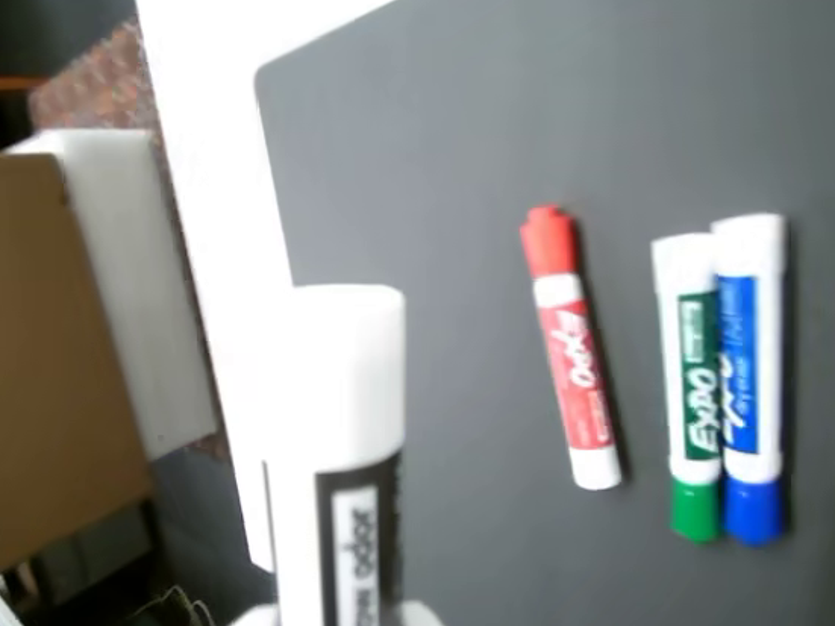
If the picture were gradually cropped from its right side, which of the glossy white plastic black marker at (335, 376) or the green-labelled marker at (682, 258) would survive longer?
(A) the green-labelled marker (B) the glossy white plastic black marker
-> B
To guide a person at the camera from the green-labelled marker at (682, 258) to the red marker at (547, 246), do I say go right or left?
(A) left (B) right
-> A
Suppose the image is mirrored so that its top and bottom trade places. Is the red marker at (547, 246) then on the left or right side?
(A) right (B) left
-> A
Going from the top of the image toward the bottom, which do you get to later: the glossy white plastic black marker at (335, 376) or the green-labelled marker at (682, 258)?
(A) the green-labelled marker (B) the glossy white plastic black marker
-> B
